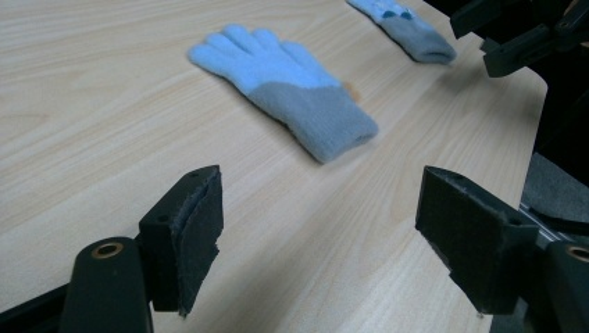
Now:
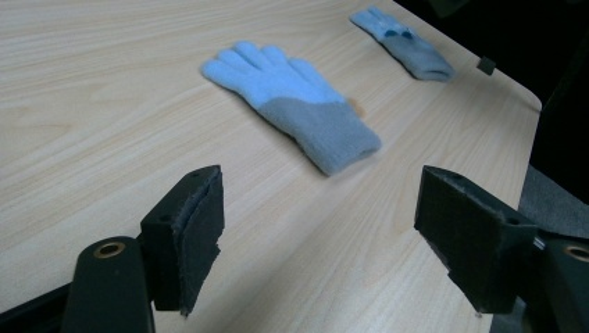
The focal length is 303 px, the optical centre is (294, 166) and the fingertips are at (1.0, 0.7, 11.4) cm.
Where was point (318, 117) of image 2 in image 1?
[312, 102]
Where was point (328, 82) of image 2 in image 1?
[323, 66]
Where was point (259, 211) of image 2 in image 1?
[248, 201]
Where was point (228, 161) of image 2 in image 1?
[216, 150]
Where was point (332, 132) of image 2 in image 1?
[326, 118]
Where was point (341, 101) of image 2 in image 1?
[335, 86]
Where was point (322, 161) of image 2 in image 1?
[316, 148]
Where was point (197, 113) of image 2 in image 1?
[184, 100]
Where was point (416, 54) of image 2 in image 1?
[415, 36]
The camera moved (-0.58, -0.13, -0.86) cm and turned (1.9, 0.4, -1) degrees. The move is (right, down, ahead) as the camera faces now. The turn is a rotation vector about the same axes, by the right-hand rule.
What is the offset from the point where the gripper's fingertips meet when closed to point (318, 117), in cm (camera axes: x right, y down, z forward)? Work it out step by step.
In image 1: (312, 102)
Lens distortion: small
Corrected for the turn = (312, 102) rotated by (-1.9, -0.4, 1) degrees = (311, 113)
Shift in x = 311 − 318 = -7 px, too small to triangulate
Depth ≈ 20.1 cm
Right of the camera = (x − centre x) × depth / focal length = (318 − 294) × 20.1 / 303 = 1.6 cm
Down from the camera = (y − centre y) × depth / focal length = (117 − 166) × 20.1 / 303 = -3.3 cm
Offset = (right, down, depth) − fingertips = (1.6, -3.3, 20.1) − (1.0, 0.7, 11.4) = (0.6, -4.0, 8.7) cm
Between the fingers? no
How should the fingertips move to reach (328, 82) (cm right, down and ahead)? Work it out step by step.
In image 1: (323, 66)
Lens distortion: small
Corrected for the turn = (323, 66) rotated by (-1.9, -0.4, 1) degrees = (322, 78)
Shift in x = 322 − 328 = -6 px, too small to triangulate
Depth ≈ 24.2 cm
Right of the camera = (x − centre x) × depth / focal length = (328 − 294) × 24.2 / 303 = 2.7 cm
Down from the camera = (y − centre y) × depth / focal length = (82 − 166) × 24.2 / 303 = -6.7 cm
Offset = (right, down, depth) − fingertips = (2.7, -6.7, 24.2) − (1.0, 0.7, 11.4) = (1.7, -7.4, 12.8) cm
Between the fingers? no
